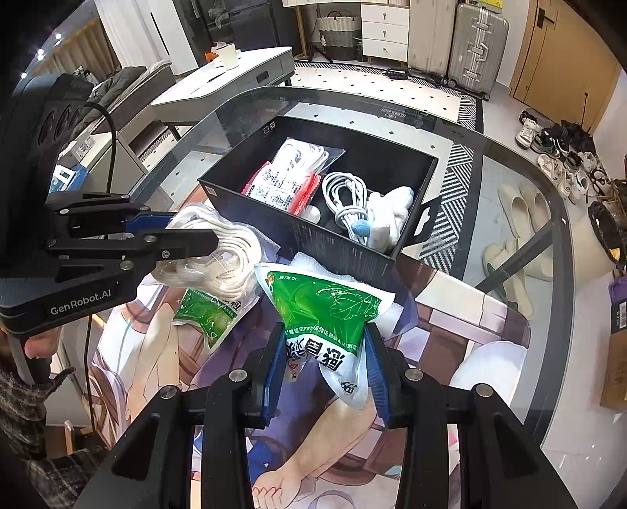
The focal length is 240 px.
Q: What's the straight distance from point (358,68) over to the box at (341,251)?
A: roughly 188.9cm
Q: In this picture, how far from the camera is the box at (341,251)?
A: Roughly 15.4cm.
Q: How much is the distance from point (315,376) to point (135,361)?
A: Just about 20.5cm.
Q: What's the distance from my viewpoint to point (314,218)?
A: It's about 23.7cm away.
Q: Please tell me the depth of point (361,384) as seen from the camera.
A: Roughly 11.6cm from the viewpoint.
Q: Can you tell me whether point (358,68) or point (429,351) is closer to the camera?
A: Pretty sure it's point (429,351).
Q: Give the depth of point (315,376) relative to the camera.
A: Estimated at 18.3cm.
